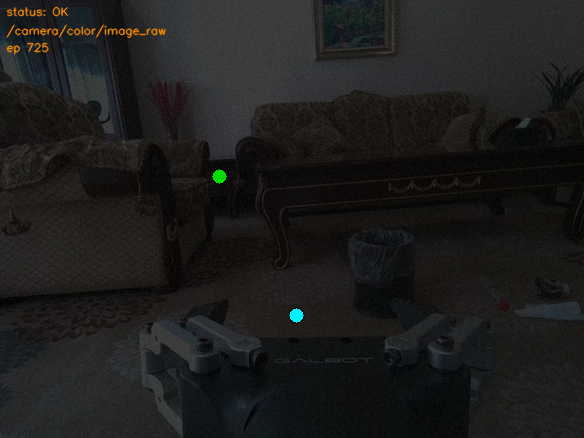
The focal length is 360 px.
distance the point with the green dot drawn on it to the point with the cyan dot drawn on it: 6.1 ft
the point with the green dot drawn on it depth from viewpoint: 9.6 ft
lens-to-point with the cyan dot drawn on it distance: 4.3 ft
